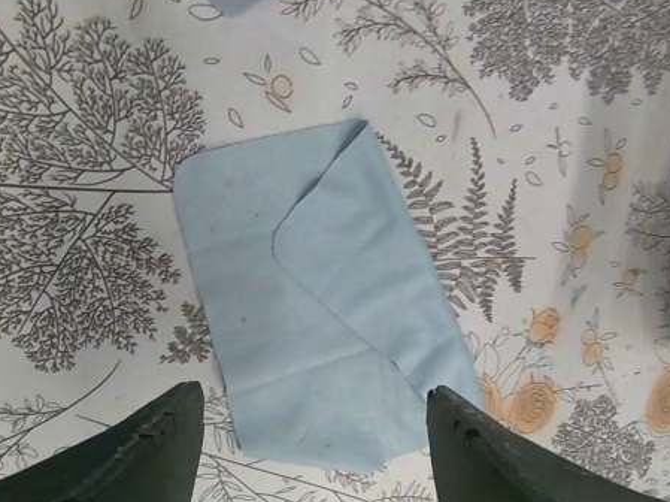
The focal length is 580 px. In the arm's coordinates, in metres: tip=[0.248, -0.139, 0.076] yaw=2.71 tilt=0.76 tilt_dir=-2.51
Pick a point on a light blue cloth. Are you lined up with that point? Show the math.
Light blue cloth: pixel (336, 333)
Going straight down, the gripper lands at: (236, 338)
Offset right in the picture: about 0.040 m
Offset up in the picture: about -0.003 m
Picture right, in the arm's axes = (cos(yaw), sin(yaw)) = (cos(2.71), sin(2.71)) = (-0.908, 0.418)
Picture up, in the arm's axes = (-sin(yaw), cos(yaw)) = (-0.418, -0.908)
Move = offset right * picture right + offset up * picture up = 0.040 * (-0.908, 0.418) + (-0.003) * (-0.418, -0.908) = (-0.035, 0.019) m
Target = tip + move = (0.248, -0.139) + (-0.035, 0.019) = (0.213, -0.120) m
Length of the move = sqrt((-0.035)^2 + 0.019^2) = 0.040 m
Lined up (within 0.02 m)? 0.040 >= 0.02, so no
